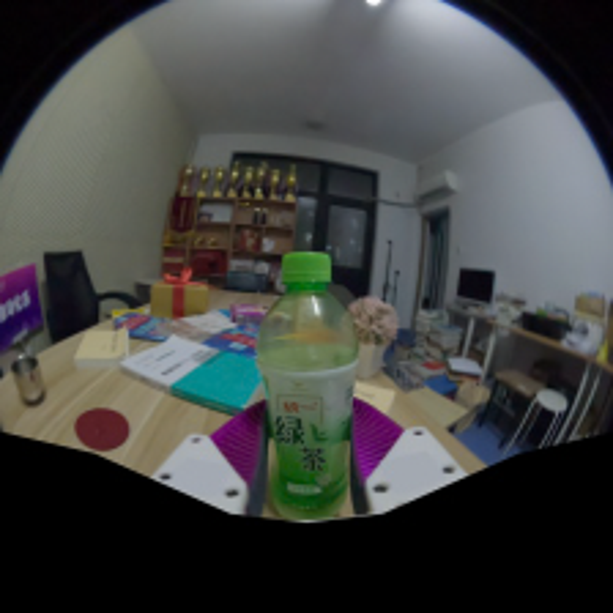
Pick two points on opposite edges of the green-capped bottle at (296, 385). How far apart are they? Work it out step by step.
True size ≈ 4.2 cm
Endpoints: (264, 385), (354, 385)
Apparent size = 354 − 264 = 90 px
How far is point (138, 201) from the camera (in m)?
1.876
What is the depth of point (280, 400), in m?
0.103
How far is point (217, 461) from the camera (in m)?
0.074
